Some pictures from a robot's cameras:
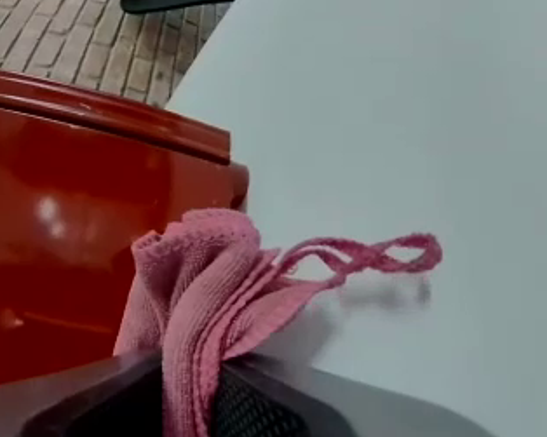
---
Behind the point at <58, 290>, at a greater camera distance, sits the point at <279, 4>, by 0.102 metres.
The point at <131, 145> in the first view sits 0.115 metres from the camera.
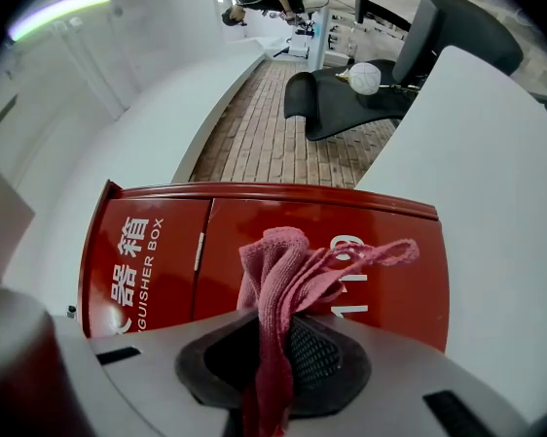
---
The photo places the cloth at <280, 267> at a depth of 0.096 metres.
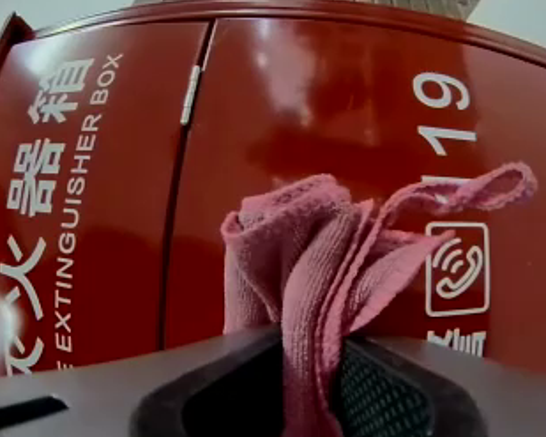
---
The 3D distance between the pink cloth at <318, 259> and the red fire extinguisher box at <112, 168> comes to 0.118 metres.
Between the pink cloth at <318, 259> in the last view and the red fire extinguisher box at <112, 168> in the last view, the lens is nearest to the pink cloth.
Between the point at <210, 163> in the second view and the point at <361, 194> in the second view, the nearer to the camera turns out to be the point at <361, 194> in the second view.
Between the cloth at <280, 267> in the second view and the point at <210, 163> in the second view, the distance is 0.813 metres.
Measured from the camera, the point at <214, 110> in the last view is 0.136 metres away.
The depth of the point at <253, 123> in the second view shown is 0.905 metres.
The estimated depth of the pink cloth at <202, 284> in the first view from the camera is 0.095 metres.
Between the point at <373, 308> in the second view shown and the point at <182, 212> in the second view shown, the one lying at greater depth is the point at <182, 212> in the second view shown.
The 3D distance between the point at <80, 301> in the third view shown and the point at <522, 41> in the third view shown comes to 0.337 metres.
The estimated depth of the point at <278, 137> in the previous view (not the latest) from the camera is 0.833 metres.
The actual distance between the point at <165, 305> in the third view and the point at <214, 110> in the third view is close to 0.101 metres.
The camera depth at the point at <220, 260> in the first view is 0.100 metres.
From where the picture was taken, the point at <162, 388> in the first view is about 0.082 metres away.
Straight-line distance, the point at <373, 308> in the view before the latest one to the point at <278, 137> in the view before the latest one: 0.926 metres.
